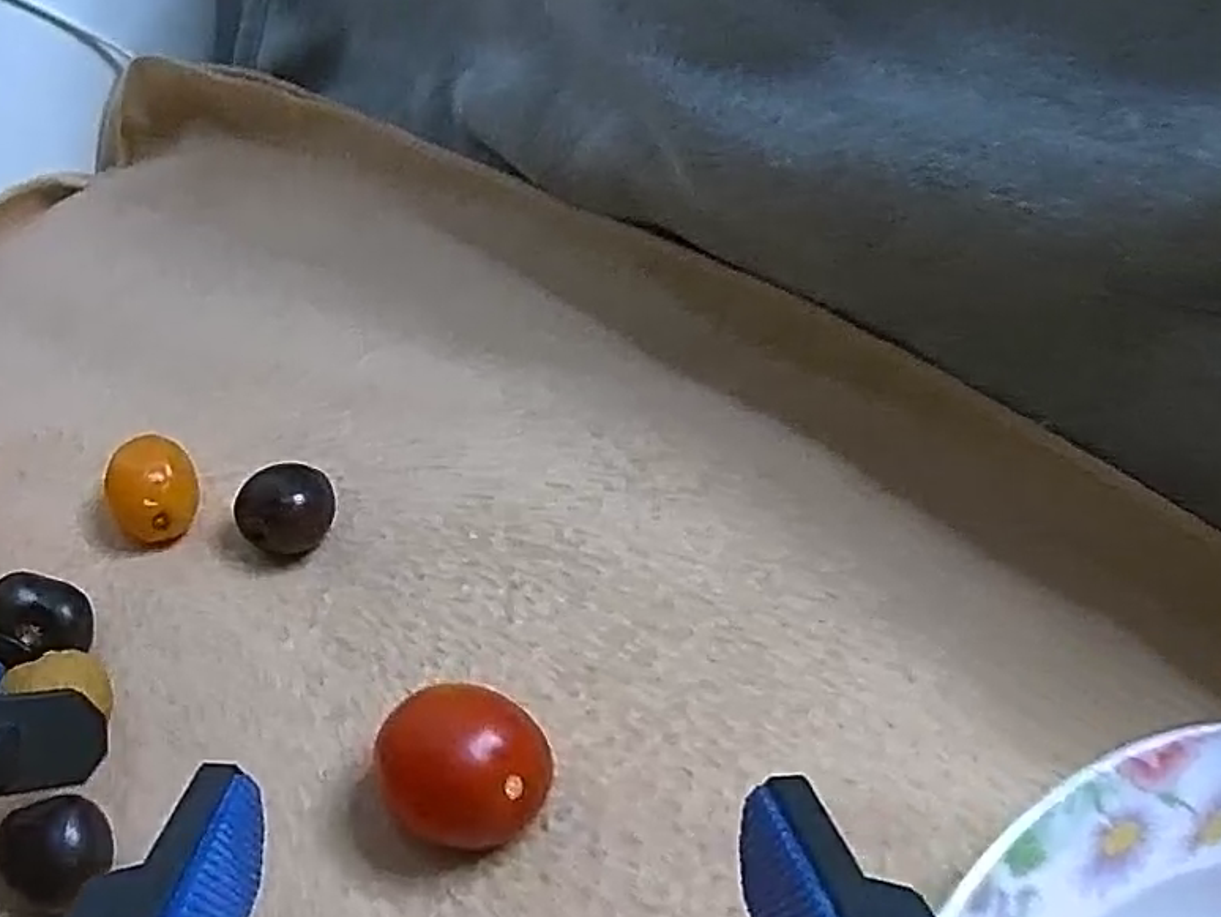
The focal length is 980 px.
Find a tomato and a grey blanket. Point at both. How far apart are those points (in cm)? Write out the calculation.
Tomato: at (463, 759), depth: about 16.7 cm
Grey blanket: at (1180, 76), depth: about 13.7 cm
Gap in the image plane: about 18.8 cm
Depth gap = 16.7 - 13.7 = 3.0 cm
Total distance = sqrt(gap in the image plane^2 + depth gap^2) = sqrt(18.8^2 + 3.0^2) = 19.0 cm
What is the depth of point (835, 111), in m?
0.197
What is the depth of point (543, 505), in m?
0.232
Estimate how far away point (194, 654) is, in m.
0.214
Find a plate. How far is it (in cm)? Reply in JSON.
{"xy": [1155, 881], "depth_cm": 14.2}
